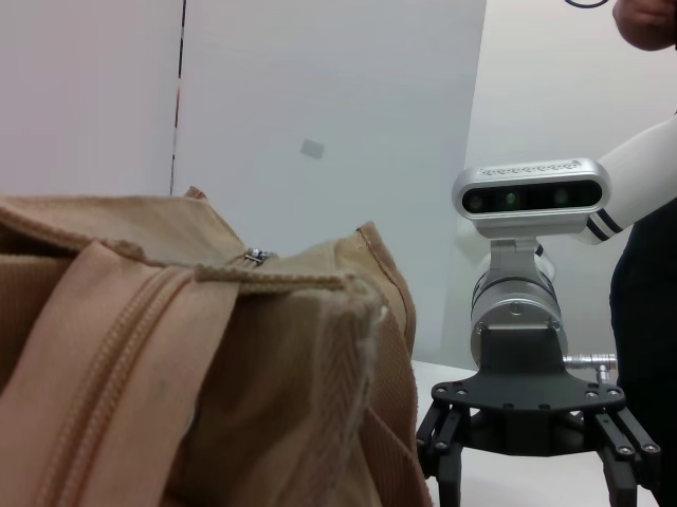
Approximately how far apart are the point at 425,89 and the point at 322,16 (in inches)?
6.60

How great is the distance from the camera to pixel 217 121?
2.931 feet

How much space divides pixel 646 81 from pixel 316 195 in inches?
42.50

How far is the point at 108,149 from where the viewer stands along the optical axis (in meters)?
0.736

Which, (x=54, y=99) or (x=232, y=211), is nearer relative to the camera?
(x=54, y=99)

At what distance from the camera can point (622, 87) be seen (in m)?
1.572

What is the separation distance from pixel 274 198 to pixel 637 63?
1.110m

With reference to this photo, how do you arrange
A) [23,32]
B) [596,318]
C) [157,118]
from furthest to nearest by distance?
1. [596,318]
2. [157,118]
3. [23,32]

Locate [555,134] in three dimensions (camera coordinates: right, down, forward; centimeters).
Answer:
(55.6, -30.2, 160.9)

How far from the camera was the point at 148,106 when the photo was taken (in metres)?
0.817

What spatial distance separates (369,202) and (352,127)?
10.5 centimetres

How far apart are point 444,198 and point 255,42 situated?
330 mm

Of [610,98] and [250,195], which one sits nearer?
[250,195]

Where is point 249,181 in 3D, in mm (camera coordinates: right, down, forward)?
(-115, -106, 903)

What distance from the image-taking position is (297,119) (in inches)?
34.78

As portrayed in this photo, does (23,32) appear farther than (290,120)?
No

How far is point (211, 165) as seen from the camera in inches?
35.56

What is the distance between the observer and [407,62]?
0.855 m

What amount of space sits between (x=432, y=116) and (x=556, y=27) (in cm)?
90.2

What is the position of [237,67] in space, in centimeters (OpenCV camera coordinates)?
(-12.8, -25.8, 87.9)

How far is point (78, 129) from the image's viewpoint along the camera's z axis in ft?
2.213

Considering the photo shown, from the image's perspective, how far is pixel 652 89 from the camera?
1.568 meters

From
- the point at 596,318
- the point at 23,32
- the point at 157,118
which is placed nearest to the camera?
the point at 23,32
